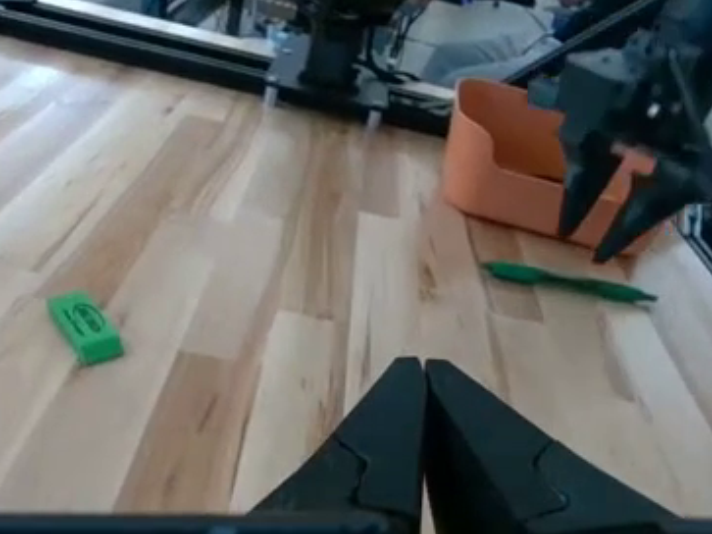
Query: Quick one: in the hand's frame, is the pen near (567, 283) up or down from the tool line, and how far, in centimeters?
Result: down 10.8
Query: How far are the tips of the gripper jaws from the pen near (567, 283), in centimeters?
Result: 38.6
